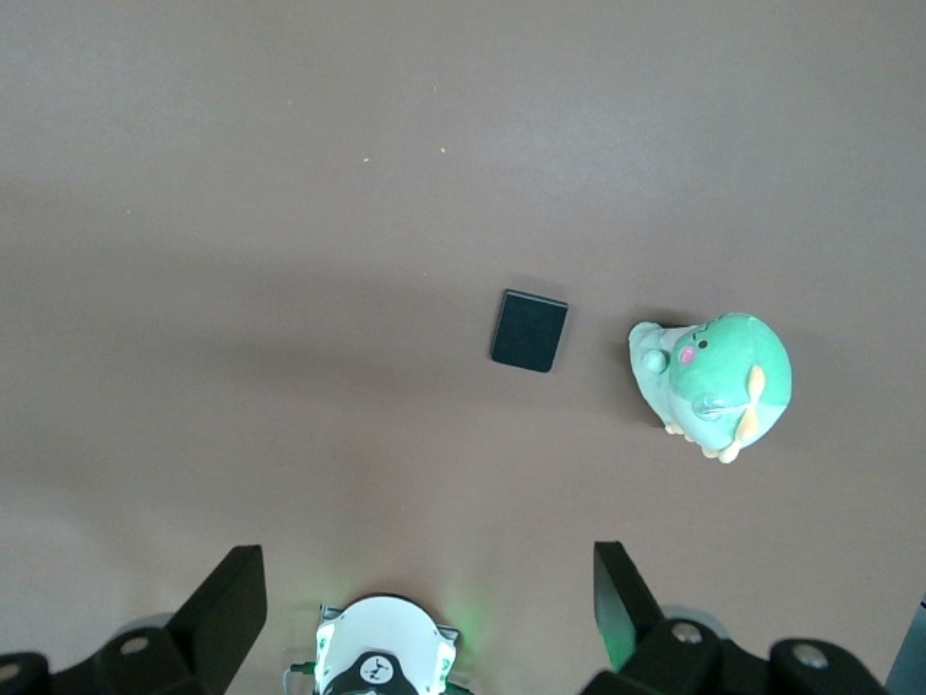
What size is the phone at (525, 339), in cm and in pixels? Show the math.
Physical size ≈ 8.3 cm
Edges: (519, 366), (537, 296)
Apparent size = √((537 − 519)² + (366 − 296)²) = 72 px
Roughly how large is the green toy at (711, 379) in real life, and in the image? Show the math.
Physical size ≈ 13.0 cm
Edges: (706, 321), (720, 462)
Apparent size = √((720 − 706)² + (462 − 321)²) = 142 px
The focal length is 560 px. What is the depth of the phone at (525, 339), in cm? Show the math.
Distance from the camera = focal length × physical size ÷ apparent size = 560 × 8.3 ÷ 72 = 64.6 cm
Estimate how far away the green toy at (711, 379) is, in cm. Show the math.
Distance from the camera = focal length × physical size ÷ apparent size = 560 × 13.0 ÷ 142 = 51.3 cm
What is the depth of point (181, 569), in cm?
74.6
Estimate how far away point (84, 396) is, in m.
0.69
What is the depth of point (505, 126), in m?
0.59
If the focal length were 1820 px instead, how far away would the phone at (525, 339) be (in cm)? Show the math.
Distance from the camera = focal length × physical size ÷ apparent size = 1820 × 8.3 ÷ 72 = 209.8 cm
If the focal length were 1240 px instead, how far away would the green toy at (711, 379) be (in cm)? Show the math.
Distance from the camera = focal length × physical size ÷ apparent size = 1240 × 13.0 ÷ 142 = 113.5 cm
